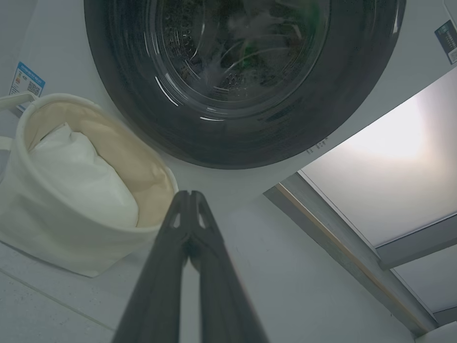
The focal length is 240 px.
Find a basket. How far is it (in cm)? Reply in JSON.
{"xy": [29, 215], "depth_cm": 36.7}
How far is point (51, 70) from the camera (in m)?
0.509
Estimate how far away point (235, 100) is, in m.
0.478
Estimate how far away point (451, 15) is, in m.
0.316
